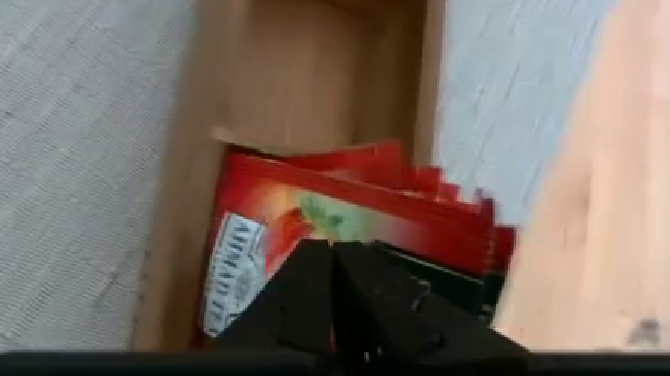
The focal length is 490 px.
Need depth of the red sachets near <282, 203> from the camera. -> approx. 12.1 cm
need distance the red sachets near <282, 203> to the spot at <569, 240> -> approx. 20.5 cm
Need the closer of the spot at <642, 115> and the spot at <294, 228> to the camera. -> the spot at <294, 228>
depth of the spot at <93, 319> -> approx. 15.3 cm
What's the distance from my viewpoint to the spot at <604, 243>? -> approx. 28.6 cm
